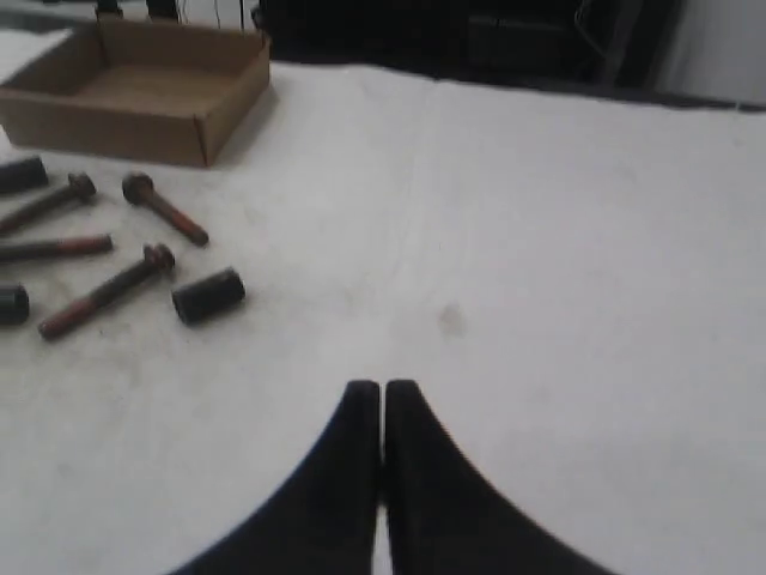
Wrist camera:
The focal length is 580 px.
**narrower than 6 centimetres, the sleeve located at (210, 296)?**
yes

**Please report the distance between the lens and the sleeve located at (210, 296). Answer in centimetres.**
about 32.7 centimetres

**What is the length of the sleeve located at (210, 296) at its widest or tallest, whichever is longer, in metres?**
about 0.039 metres

